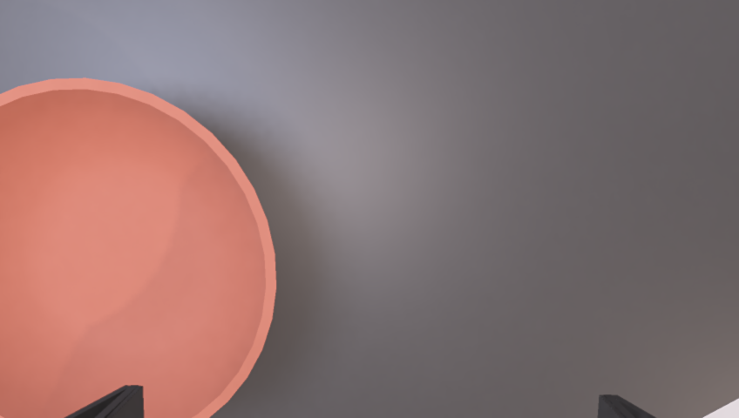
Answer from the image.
Q1. Robot, how far up or down in your own frame do you need to shift to line up with the spot at [698, 146]?
A1. Up: 59 mm

Q2. displacement to the spot at [303, 141], fingertip origin, gripper axes
A2. Left: 23 mm, then up: 60 mm, then forward: 63 mm

Q3. how much sideways and how much vertical for the gripper to target the bowl at [125, 254]
A3. Left: 84 mm, then up: 22 mm

Q4. How much distance separates the camera from the bowl at [125, 254]?
A4. 171 mm

